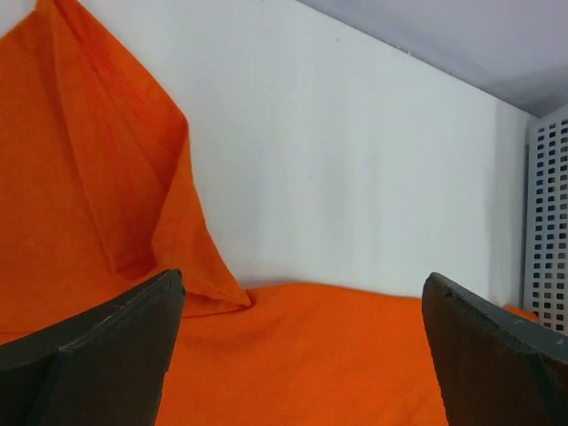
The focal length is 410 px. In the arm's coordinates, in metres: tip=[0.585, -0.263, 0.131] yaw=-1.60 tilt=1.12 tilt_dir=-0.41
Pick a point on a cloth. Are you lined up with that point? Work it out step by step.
Cloth: at (42, 200)
Going straight down, the gripper lands at: (183, 281)
Error right in the picture ≈ -0.071 m
Error up in the picture ≈ 0.037 m
Picture right, in the arm's axes = (cos(yaw), sin(yaw)) = (cos(-1.60), sin(-1.60)) = (-0.029, -1.000)
Picture up, in the arm's axes = (-sin(yaw), cos(yaw)) = (1.000, -0.029)
Move = error right · picture right + error up · picture up = -0.071 · (-0.029, -1.000) + 0.037 · (1.000, -0.029) = (0.039, 0.070) m
Goal = tip + move = (0.585, -0.263) + (0.039, 0.070) = (0.624, -0.193) m
Distance to move = √(0.039² + 0.070²) = 0.080 m
Lined up (within 0.02 m)? 0.080 ≥ 0.02, so no
